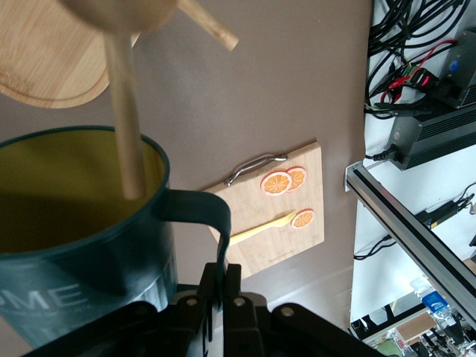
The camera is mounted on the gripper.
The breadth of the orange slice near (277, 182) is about 0.055 metres.
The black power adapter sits 0.910 metres from the camera.
